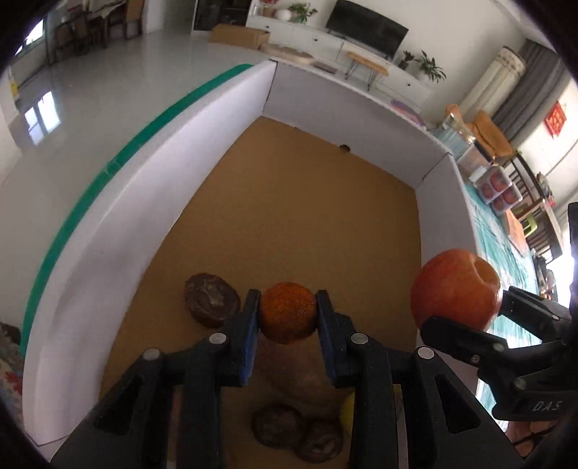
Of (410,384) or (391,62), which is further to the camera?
(391,62)

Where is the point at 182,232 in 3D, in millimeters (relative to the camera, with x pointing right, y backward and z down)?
(-97, -192, -6)

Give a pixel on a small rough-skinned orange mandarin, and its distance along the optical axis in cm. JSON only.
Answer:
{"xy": [288, 311], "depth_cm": 9.7}

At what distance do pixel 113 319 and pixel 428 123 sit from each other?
320.0cm

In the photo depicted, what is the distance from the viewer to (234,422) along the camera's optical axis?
0.13 m

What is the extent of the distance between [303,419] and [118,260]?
0.584ft

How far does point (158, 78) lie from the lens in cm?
124.7

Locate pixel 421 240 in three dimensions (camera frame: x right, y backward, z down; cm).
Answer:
(19.3, -27.8, 0.3)

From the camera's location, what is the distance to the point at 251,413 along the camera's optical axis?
138mm

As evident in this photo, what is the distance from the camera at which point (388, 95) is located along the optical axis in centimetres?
202.4

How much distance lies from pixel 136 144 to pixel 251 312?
0.28m

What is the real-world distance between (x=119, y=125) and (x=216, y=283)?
1456 mm

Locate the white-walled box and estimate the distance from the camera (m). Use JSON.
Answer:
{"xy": [144, 202], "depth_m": 0.126}

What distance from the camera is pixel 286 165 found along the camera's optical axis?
268 millimetres

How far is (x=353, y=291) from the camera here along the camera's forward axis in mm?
215

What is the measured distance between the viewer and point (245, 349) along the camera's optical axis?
7.3 centimetres

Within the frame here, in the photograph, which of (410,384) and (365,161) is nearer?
(410,384)

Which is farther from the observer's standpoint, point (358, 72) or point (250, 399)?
point (358, 72)

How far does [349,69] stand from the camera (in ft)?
6.28

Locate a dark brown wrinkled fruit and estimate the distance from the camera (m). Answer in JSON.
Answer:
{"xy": [212, 301], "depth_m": 0.154}

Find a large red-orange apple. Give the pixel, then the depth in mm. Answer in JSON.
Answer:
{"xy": [456, 289], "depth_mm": 86}
